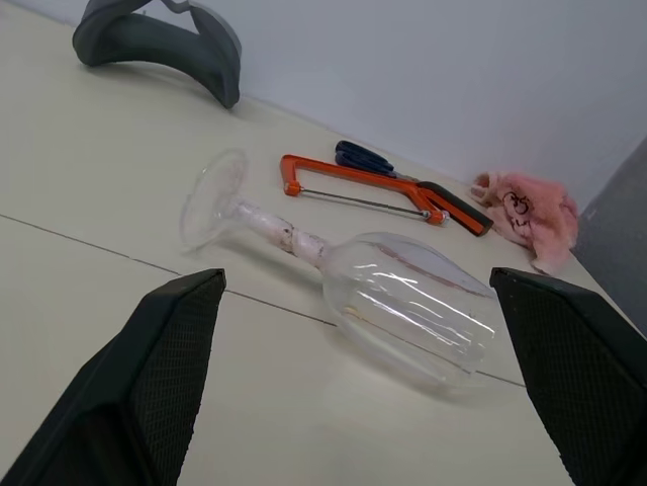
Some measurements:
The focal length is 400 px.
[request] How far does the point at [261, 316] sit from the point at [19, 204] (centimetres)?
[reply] Around 15.1 centimetres, point to point.
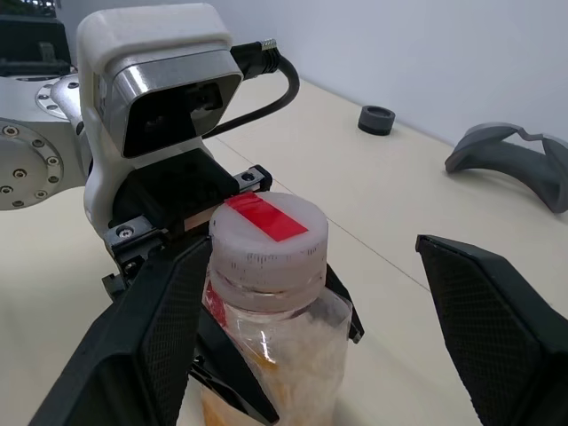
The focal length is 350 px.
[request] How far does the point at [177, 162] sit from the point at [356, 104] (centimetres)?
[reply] Around 65.7 centimetres, point to point.
